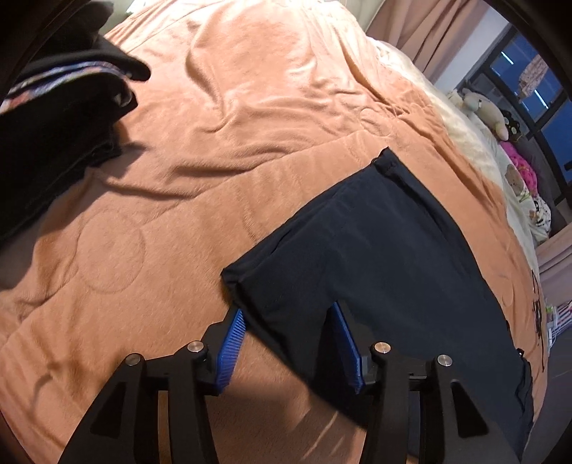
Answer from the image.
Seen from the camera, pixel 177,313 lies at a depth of 9.9 centimeters.
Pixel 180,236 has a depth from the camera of 11.9 centimeters.
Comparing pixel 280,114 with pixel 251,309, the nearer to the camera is pixel 251,309.
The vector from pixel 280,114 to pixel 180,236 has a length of 17.9 centimeters.
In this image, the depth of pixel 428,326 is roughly 14.3 centimeters.
